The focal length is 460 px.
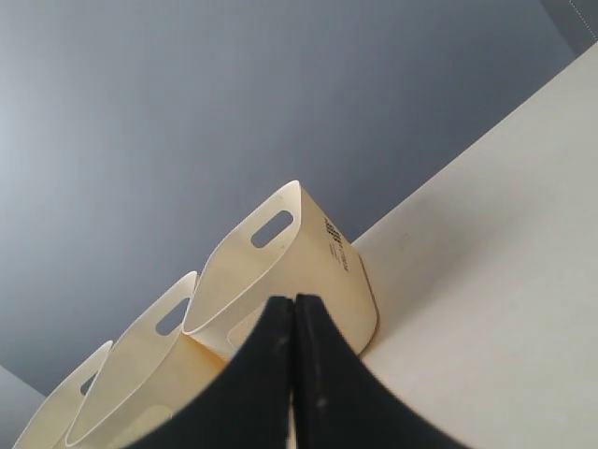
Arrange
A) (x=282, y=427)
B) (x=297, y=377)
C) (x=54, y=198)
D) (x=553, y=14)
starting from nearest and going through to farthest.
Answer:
(x=282, y=427), (x=297, y=377), (x=553, y=14), (x=54, y=198)

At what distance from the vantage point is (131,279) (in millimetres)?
1073

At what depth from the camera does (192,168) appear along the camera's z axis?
38.48 inches

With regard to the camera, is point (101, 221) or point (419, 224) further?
point (101, 221)

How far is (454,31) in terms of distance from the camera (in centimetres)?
87.9

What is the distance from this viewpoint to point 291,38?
0.89 m

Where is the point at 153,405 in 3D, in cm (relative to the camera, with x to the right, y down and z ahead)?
(-14.3, 19.9, 46.1)

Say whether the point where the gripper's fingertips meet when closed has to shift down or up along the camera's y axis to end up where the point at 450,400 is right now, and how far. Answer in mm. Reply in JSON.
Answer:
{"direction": "down", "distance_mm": 120}

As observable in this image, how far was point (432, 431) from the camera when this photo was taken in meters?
0.06

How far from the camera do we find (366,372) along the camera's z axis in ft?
0.26

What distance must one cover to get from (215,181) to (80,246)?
0.35 metres

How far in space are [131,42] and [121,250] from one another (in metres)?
0.45

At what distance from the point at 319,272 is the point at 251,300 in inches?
2.86

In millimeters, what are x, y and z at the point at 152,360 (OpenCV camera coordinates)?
(-216, 231, 691)

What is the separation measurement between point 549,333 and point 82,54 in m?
0.90

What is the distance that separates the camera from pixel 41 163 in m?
0.97

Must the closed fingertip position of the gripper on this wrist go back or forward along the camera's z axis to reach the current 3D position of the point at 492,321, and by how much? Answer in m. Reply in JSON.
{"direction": "forward", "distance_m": 0.269}

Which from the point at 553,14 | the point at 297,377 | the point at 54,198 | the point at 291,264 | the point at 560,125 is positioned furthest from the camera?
the point at 54,198

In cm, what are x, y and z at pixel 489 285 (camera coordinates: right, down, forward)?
(17.5, 7.3, 42.3)

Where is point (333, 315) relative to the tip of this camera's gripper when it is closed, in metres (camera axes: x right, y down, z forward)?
(0.036, 0.079, 0.343)

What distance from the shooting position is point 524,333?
358 mm

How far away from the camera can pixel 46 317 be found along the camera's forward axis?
1112mm

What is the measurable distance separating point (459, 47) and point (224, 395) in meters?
0.94

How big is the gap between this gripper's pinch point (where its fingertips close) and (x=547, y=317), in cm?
30.6

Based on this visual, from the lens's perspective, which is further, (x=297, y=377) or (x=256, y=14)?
(x=256, y=14)

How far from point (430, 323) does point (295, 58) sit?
620 mm

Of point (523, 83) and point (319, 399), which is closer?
point (319, 399)
